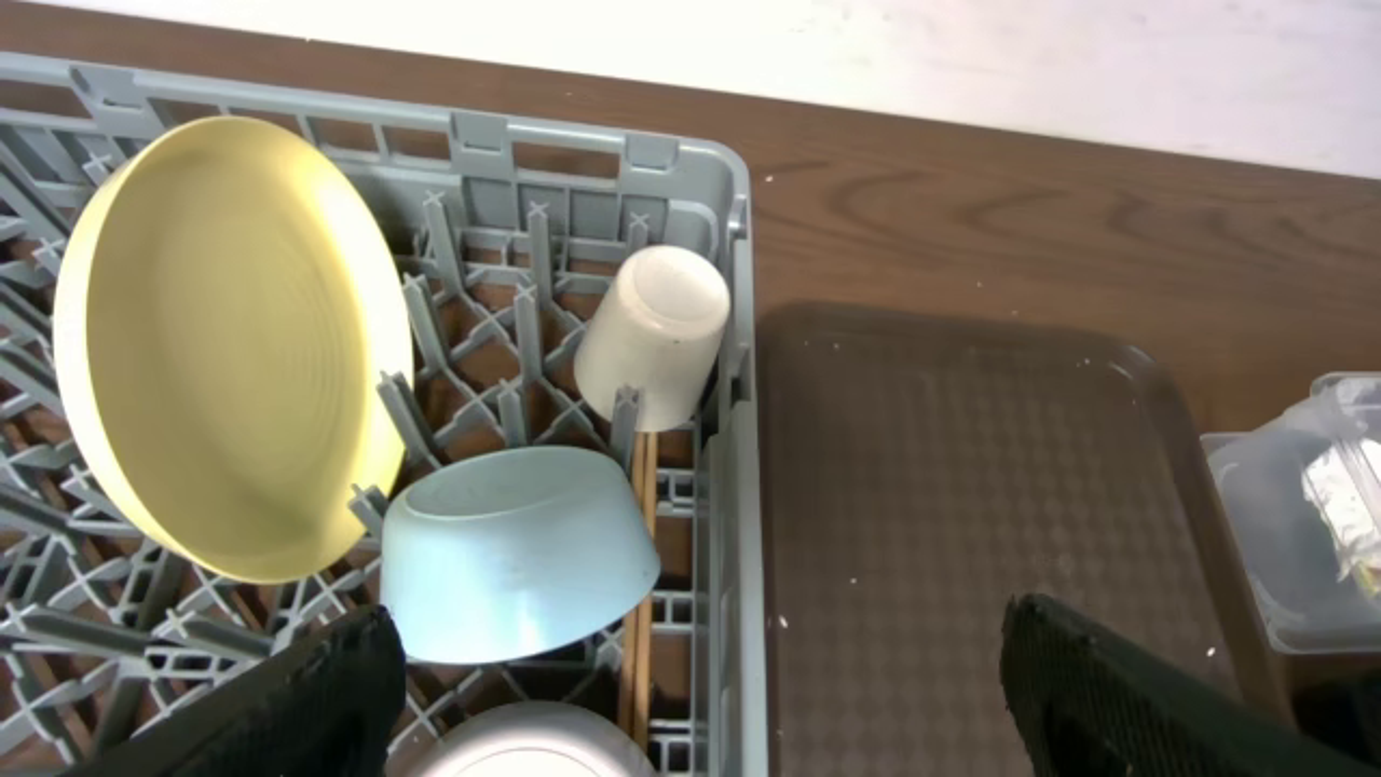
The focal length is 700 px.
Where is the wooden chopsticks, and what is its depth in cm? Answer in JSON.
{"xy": [637, 661], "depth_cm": 33.4}
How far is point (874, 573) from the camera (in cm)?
39.4
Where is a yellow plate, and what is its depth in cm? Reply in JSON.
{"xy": [229, 344], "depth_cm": 28.0}
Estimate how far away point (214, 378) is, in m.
0.271
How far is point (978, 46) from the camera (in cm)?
53.1
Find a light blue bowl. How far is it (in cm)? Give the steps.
Position in the image: (518, 551)
Endpoints: (381, 589), (641, 519)
Size in the image = sqrt((641 - 381)^2 + (589 - 519)^2) = 269 px
Real size: about 10.4 cm
Distance from the camera = focal length * real size / size in the image = 700 * 10.4 / 269 = 27.1 cm
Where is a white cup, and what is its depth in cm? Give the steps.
Position in the image: (659, 335)
Endpoints: (596, 313), (714, 360)
Size in the image = sqrt((714 - 596)^2 + (360 - 313)^2) = 127 px
Real size: about 6.3 cm
Distance from the camera = focal length * real size / size in the image = 700 * 6.3 / 127 = 34.7 cm
